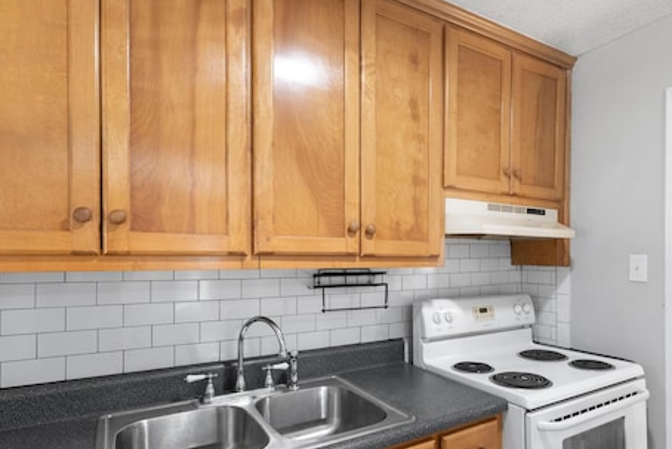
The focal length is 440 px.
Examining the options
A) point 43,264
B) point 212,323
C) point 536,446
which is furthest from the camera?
point 212,323

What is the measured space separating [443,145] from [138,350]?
1.33 meters

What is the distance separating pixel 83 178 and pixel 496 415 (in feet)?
4.67

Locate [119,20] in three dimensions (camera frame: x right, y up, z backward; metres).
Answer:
(-0.55, 0.52, -1.23)

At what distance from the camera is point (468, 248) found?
221 centimetres

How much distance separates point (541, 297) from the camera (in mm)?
2258

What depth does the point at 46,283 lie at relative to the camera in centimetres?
141

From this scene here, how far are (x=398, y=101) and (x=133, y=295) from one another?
3.76 ft

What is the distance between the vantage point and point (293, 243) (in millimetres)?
1407

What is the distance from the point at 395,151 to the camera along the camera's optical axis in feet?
5.31

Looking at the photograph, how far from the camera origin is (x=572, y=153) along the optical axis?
2.11m

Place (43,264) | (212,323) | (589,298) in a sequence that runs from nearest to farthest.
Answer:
(43,264), (212,323), (589,298)

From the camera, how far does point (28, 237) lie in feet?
3.63

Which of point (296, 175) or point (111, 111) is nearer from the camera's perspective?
point (111, 111)

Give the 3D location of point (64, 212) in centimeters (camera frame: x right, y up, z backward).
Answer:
(-66, 2, -115)

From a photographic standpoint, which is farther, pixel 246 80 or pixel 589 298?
pixel 589 298

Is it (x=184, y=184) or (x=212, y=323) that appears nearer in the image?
(x=184, y=184)

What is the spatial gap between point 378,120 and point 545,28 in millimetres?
950

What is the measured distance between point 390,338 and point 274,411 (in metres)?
0.64

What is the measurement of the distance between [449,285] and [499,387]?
2.39 ft

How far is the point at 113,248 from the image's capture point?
118 cm

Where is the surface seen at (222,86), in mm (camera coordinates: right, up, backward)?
(-322, 397, -1337)

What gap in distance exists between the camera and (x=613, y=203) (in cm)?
192
